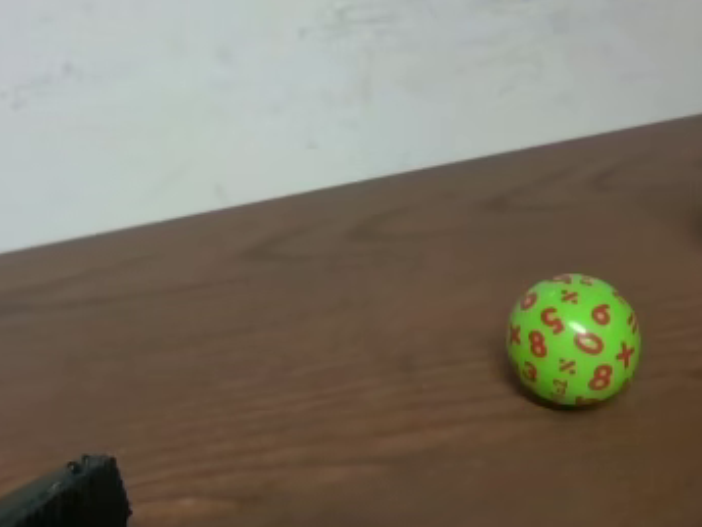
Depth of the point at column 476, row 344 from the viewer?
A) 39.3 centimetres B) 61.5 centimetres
A)
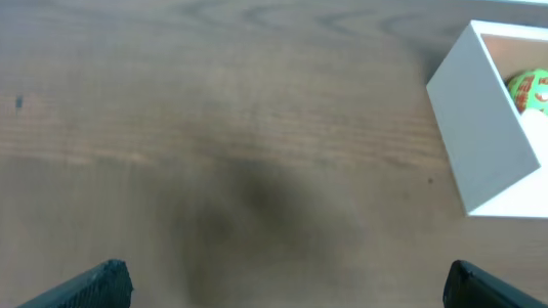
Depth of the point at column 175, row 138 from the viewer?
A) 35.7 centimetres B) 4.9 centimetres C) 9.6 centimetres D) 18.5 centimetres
A)
